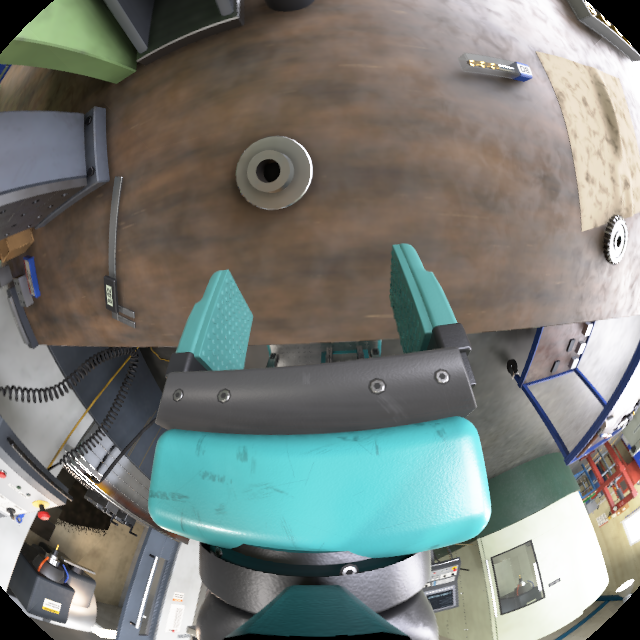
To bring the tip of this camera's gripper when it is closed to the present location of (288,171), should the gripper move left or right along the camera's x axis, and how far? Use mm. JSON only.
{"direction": "left", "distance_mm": 26}

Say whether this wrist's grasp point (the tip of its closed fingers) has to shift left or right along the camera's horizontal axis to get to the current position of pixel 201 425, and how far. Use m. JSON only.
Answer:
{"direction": "left", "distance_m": 0.030}

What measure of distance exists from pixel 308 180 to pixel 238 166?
0.247 ft

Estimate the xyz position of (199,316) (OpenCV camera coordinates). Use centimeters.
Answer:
(-5.2, -0.2, 10.0)

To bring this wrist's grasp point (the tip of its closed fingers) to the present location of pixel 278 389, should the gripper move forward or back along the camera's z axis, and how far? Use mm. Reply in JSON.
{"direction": "back", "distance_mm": 64}

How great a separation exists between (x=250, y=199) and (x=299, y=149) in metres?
0.072

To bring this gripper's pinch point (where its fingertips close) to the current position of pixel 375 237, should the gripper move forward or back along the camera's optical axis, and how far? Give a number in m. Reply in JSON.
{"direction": "forward", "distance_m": 0.126}

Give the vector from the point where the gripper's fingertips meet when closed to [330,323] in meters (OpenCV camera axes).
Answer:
(0.016, 0.023, 0.179)

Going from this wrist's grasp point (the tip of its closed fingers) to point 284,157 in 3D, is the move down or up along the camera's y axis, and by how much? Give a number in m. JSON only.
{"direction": "up", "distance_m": 0.130}

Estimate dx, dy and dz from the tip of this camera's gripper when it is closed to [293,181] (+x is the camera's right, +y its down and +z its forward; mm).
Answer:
(-23, -118, 92)

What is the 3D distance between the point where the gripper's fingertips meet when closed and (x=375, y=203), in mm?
161

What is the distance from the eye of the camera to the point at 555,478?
1.725 metres

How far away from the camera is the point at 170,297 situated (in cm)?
30.3

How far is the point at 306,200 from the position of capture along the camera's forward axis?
0.240 meters

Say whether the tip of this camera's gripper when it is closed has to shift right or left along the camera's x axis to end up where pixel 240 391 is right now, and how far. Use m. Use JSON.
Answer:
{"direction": "left", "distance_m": 0.019}

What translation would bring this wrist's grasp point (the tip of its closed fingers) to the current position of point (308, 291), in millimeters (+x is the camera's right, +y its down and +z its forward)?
(-10, -14, 160)

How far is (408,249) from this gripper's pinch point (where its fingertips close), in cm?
5.1

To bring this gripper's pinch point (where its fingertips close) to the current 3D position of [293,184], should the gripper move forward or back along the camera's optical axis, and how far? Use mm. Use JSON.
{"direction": "forward", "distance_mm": 94}

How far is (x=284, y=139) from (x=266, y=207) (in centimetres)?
7.4

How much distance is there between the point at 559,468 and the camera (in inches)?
72.34
